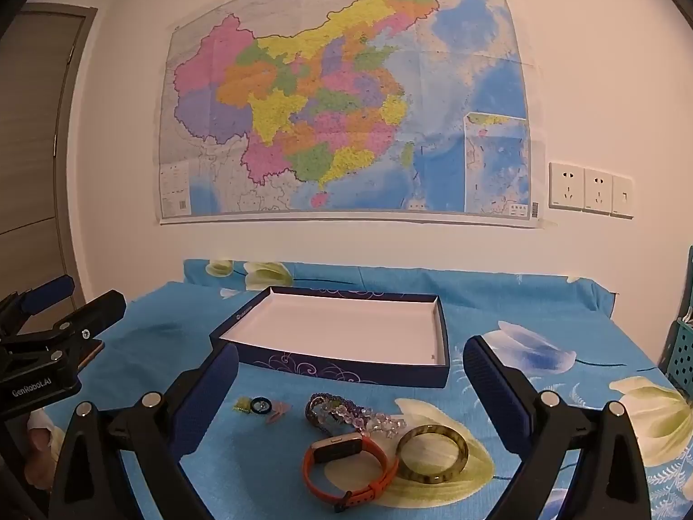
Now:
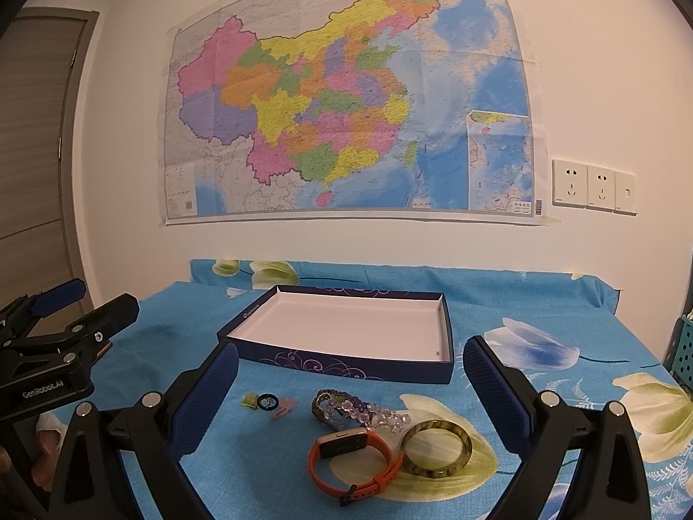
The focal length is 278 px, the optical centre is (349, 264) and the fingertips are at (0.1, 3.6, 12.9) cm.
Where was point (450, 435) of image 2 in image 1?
[446, 440]
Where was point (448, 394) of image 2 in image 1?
[444, 399]
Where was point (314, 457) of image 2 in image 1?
[308, 463]
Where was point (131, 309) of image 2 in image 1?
[118, 306]
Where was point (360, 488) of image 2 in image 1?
[355, 494]
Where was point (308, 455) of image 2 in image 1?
[303, 460]
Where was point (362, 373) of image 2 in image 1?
[357, 376]
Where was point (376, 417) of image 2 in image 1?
[371, 421]
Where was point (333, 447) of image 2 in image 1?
[328, 453]
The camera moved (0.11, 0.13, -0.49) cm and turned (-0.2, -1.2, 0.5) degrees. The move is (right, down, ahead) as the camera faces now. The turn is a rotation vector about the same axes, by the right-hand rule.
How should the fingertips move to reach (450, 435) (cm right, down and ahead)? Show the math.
Same point in image 1: (446, 440)
Lens distortion: too large to triangulate
Depth ≈ 20.3 cm
Right of the camera ≈ 9.1 cm
Down from the camera ≈ 15.3 cm
Offset = (right, down, depth) − fingertips = (9.1, 15.3, 20.3) − (0.1, 3.6, 12.9) = (9.0, 11.7, 7.4) cm
Would the fingertips close on that exact spot? no
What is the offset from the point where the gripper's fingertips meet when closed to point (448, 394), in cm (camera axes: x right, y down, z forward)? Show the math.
Same point in image 1: (444, 399)
Lens distortion: too large to triangulate
Depth ≈ 25.6 cm
Right of the camera ≈ 10.4 cm
Down from the camera ≈ 13.7 cm
Offset = (right, down, depth) − fingertips = (10.4, 13.7, 25.6) − (0.1, 3.6, 12.9) = (10.3, 10.1, 12.7) cm
Would the fingertips close on that exact spot? no
